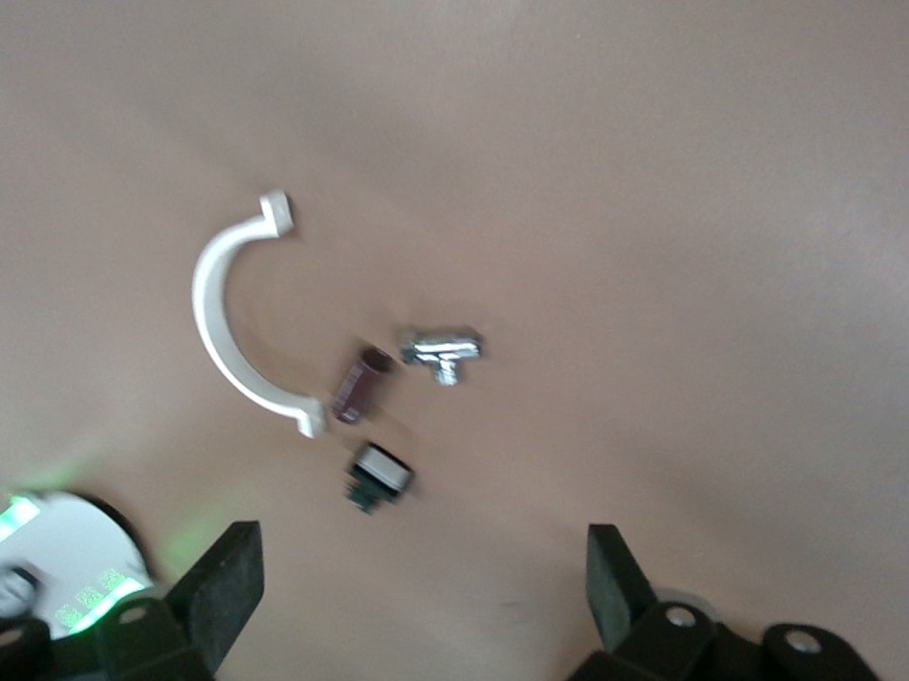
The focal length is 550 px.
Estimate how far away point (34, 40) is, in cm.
41.9
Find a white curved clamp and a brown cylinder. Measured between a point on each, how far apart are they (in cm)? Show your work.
White curved clamp: at (212, 315), depth ≈ 45.9 cm
Brown cylinder: at (360, 386), depth ≈ 43.5 cm
Gap across the image ≈ 14.1 cm
Depth gap = 45.9 − 43.5 = 2.4 cm
Total distance = √(gap across the image² + depth gap²) = √(14.1² + 2.4²) = 14.3 cm
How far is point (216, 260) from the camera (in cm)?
43.3
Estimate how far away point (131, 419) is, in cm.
54.5
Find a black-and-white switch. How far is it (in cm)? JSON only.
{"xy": [378, 475], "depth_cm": 45.9}
